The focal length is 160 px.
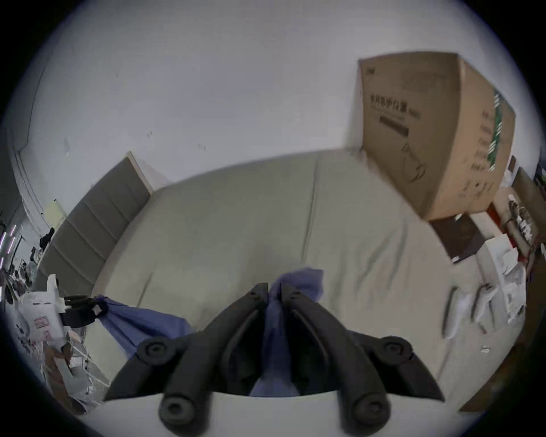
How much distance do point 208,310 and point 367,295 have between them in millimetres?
370

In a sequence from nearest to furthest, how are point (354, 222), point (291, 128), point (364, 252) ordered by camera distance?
1. point (364, 252)
2. point (354, 222)
3. point (291, 128)

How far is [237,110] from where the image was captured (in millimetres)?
704

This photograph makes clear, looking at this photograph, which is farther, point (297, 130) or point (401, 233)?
point (297, 130)

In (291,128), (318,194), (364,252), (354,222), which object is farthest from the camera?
(291,128)

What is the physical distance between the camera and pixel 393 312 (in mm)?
240

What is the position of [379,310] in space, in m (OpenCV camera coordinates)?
(0.223, 0.192, 0.254)

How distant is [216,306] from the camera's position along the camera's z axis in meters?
0.341

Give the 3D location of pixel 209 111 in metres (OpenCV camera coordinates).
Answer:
(-0.342, -0.575, 0.702)

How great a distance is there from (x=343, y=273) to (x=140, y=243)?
83.5 cm

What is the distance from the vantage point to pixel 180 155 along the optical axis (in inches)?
34.60

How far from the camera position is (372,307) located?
0.265 metres

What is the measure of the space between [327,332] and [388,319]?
1.057ft

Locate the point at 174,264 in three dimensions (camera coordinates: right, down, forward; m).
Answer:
(-0.331, 0.152, 0.466)

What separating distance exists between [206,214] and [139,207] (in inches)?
28.74

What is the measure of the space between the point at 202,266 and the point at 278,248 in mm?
230

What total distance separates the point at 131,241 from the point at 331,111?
1.254 metres

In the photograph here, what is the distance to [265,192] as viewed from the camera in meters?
0.631

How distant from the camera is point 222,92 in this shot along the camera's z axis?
0.633 metres

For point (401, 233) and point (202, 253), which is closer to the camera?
point (401, 233)

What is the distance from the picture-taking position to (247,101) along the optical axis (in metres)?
0.674

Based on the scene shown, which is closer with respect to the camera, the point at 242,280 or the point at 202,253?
the point at 242,280

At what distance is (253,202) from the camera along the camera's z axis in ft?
1.970
